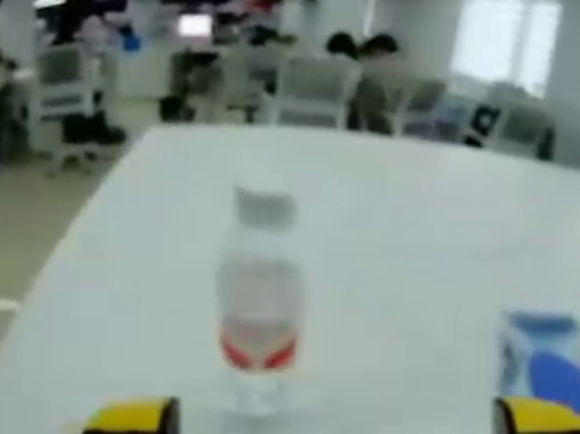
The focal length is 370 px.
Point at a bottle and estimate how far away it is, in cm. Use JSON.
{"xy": [259, 269], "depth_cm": 18.7}
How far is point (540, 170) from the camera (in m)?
1.08
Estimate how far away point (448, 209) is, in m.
0.64
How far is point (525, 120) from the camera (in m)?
2.05
